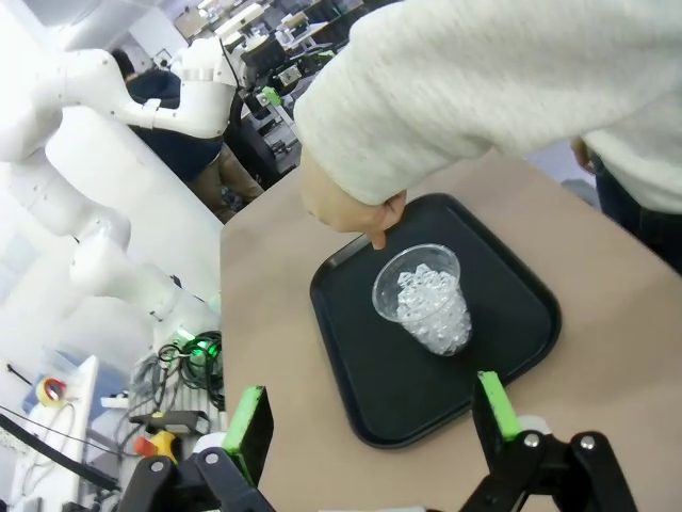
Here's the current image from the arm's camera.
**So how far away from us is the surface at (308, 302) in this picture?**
64.1 cm

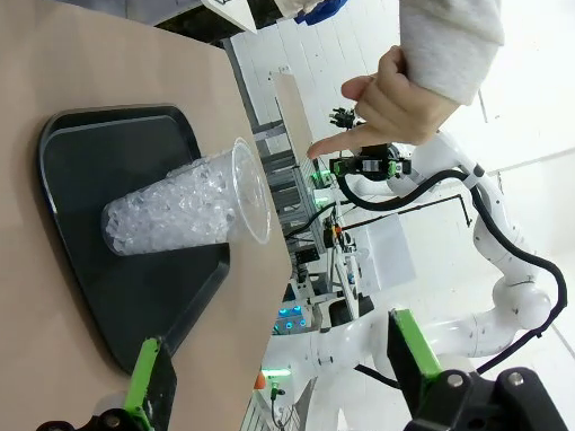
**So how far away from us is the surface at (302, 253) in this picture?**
280.6 cm

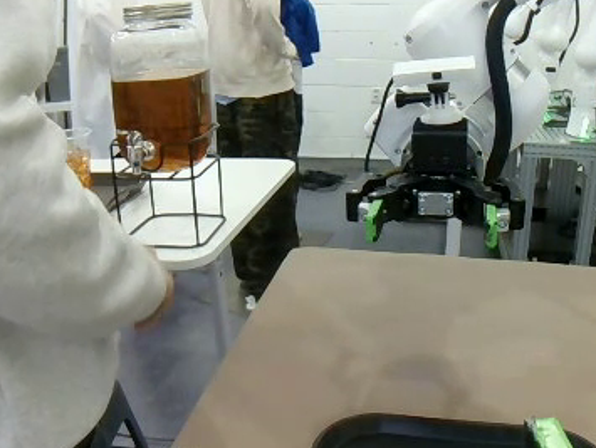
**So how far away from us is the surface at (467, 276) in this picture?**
84.2 cm

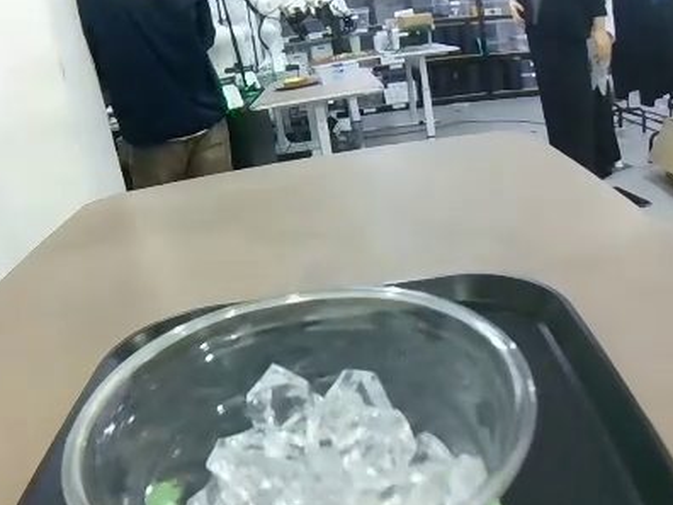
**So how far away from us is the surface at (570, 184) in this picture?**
52.1 cm

